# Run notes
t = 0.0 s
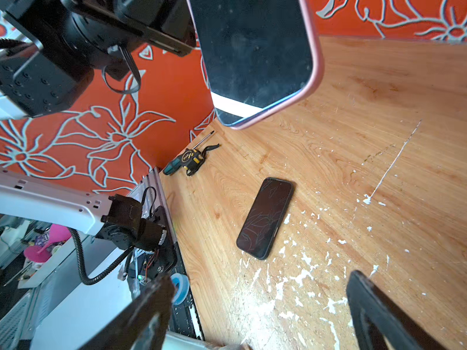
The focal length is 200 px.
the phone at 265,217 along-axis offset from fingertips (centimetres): 24.2
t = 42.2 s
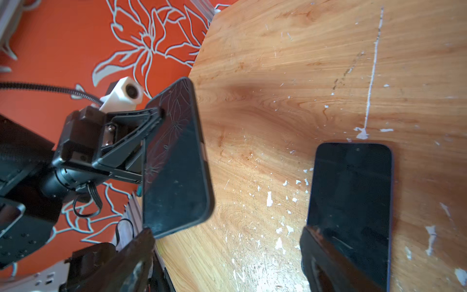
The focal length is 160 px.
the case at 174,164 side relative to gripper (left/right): left
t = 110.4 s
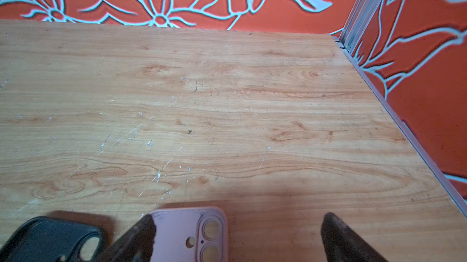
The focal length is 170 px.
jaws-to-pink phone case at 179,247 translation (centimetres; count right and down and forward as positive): [-4.7, 6.0, 2.3]
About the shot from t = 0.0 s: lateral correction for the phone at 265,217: right
